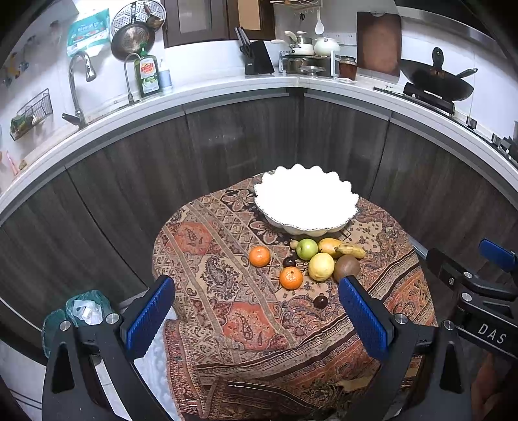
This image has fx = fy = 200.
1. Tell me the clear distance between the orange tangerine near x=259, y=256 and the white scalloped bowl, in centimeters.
5
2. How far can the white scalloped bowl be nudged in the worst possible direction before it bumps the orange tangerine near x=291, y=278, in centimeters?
8
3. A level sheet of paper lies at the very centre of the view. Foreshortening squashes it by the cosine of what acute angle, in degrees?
49
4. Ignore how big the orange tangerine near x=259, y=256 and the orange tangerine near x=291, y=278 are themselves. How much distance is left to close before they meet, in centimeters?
4
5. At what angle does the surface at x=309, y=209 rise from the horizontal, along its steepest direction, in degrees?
2
